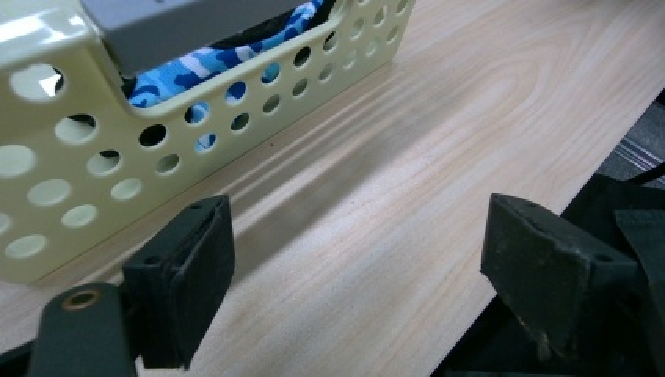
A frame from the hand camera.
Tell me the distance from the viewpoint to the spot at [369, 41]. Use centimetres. The spot at [369, 41] sits about 15.2 cm away.
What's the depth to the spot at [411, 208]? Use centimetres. Estimated at 13.9 cm.
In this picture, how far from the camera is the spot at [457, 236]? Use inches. I'd estimate 5.3 in.
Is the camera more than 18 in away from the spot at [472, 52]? no
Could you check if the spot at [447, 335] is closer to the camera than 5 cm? no
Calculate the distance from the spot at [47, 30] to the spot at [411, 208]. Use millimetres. My estimate is 121 mm.
